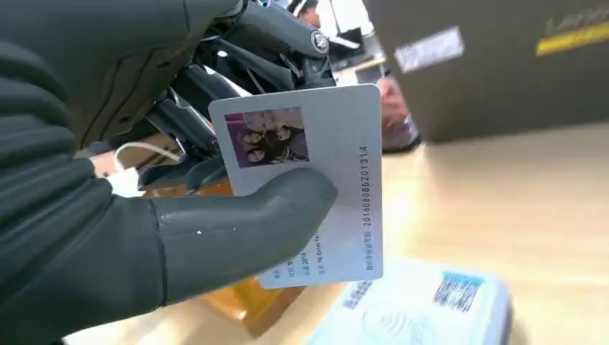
depth at the spot at pixel x=396, y=142 - 45.5 cm.
